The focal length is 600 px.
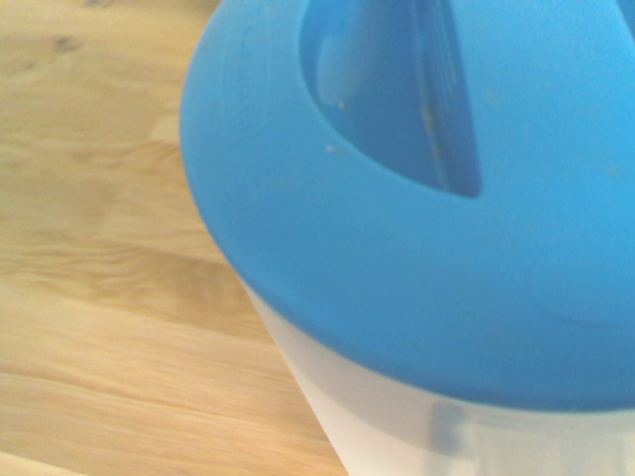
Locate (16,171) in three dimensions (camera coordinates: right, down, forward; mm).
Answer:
(-226, -46, 453)

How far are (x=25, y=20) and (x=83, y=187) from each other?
0.728 feet

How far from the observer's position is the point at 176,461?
0.339 m

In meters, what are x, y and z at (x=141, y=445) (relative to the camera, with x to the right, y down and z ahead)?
(-0.101, 0.121, 0.344)

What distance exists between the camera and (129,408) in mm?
356

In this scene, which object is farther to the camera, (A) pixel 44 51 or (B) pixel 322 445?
(A) pixel 44 51

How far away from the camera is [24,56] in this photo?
0.529 m

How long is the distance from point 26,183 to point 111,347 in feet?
0.508

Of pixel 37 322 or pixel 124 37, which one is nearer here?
pixel 37 322

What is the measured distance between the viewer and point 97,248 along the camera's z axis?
16.47 inches

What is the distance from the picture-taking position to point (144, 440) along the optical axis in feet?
1.134

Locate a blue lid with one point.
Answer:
(417, 229)

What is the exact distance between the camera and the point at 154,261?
41.4cm

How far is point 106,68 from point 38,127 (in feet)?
0.265

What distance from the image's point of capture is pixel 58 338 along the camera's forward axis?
37.9 centimetres

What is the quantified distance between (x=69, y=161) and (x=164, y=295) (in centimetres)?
14.4

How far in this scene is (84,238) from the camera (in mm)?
422
